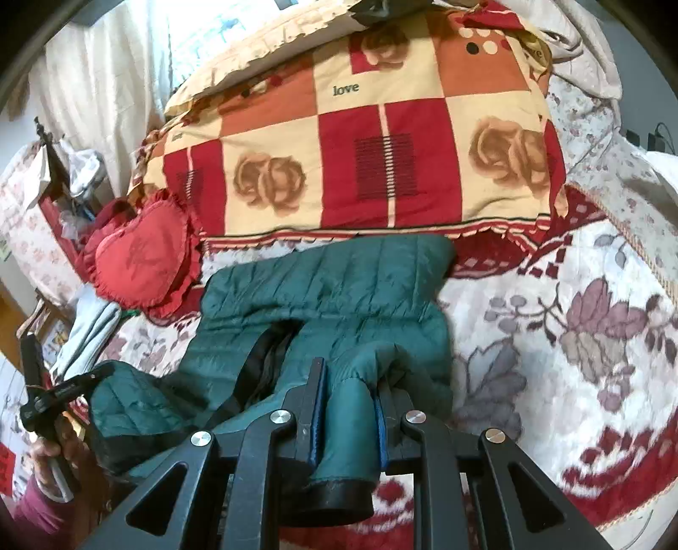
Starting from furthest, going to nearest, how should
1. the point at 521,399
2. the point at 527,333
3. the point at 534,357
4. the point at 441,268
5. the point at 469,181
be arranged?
the point at 469,181, the point at 441,268, the point at 527,333, the point at 534,357, the point at 521,399

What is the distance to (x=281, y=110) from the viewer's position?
0.462 m

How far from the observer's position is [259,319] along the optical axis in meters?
0.395

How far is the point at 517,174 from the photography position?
362mm

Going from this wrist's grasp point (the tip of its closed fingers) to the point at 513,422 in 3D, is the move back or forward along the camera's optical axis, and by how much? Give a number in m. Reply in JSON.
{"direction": "forward", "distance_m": 0.070}

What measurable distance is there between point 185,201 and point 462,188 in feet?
2.387

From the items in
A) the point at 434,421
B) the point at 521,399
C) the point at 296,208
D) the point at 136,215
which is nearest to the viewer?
the point at 434,421

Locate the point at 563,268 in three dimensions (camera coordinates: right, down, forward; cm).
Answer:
(33.8, -4.8, 29.0)

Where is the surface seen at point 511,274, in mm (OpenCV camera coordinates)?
(274, -41, 357)

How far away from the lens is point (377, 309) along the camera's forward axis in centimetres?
31.3

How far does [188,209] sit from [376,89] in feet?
1.999

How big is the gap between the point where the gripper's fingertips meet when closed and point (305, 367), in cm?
18.6

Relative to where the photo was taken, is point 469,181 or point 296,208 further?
point 296,208

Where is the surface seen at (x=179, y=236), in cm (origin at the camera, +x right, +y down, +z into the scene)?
(-47.2, -18.5, 64.0)

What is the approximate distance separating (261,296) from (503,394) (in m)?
0.344

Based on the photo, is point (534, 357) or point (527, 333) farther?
point (527, 333)

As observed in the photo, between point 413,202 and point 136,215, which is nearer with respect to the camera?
point 413,202

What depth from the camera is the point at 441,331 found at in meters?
0.279

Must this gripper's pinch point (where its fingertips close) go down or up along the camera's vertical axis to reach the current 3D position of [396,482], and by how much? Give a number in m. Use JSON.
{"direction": "down", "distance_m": 0.125}

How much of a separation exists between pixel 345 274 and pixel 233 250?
1.282 feet

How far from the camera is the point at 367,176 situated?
1.564 ft

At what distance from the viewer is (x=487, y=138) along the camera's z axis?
14.43 inches

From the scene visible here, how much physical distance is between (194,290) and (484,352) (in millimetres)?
731

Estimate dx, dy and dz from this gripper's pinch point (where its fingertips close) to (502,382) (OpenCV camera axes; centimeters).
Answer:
(17.3, 5.3, 10.4)

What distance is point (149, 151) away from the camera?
0.613 m

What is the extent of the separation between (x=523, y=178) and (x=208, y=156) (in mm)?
736

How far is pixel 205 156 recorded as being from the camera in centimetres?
55.8
